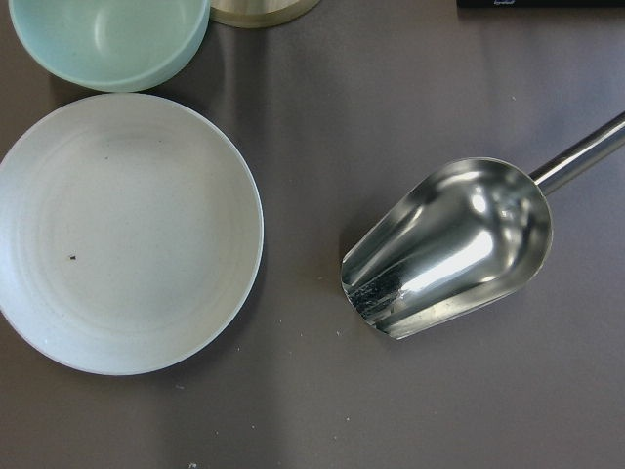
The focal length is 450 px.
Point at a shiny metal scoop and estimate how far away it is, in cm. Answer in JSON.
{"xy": [448, 249], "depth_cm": 32.3}
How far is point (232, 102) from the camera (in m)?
0.353
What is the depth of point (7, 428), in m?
0.336
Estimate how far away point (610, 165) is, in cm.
35.0
